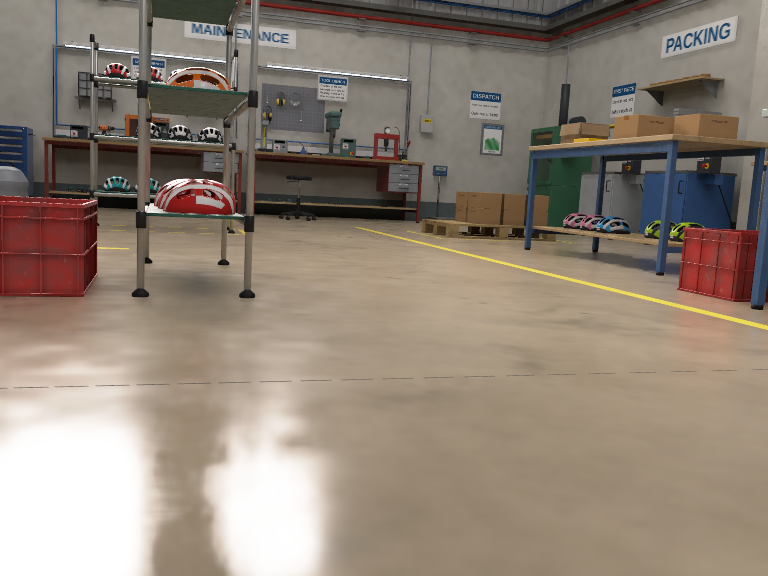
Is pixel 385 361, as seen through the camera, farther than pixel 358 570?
Yes

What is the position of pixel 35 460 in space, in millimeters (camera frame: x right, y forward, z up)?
(-514, 1080, -254)

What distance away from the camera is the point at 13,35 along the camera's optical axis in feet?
30.30

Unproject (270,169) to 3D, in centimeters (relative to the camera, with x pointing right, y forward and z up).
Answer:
(-161.2, 1039.1, 168.3)

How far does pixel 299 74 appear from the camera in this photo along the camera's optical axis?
10.32 meters

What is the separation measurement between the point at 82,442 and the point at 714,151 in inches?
189.03

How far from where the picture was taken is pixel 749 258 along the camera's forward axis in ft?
11.10

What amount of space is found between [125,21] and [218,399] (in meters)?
9.46

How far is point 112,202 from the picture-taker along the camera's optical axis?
9.85 m

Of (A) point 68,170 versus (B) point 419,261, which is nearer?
(B) point 419,261

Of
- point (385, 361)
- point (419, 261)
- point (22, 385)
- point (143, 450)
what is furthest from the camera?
point (419, 261)

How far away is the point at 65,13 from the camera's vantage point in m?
9.37

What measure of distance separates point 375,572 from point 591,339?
1603mm

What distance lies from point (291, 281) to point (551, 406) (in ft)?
6.35

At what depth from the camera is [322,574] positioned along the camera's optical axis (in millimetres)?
804

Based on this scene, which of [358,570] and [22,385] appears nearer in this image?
[358,570]

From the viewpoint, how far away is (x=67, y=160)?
961.7 cm

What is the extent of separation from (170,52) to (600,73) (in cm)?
573.2

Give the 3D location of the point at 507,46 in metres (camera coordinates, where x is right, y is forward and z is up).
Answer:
(1.872, 11.094, 3.661)

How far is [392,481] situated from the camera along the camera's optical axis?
1073 mm

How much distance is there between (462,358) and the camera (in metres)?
1.91

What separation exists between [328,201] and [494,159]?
106.77 inches

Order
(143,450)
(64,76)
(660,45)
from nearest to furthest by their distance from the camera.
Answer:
1. (143,450)
2. (660,45)
3. (64,76)
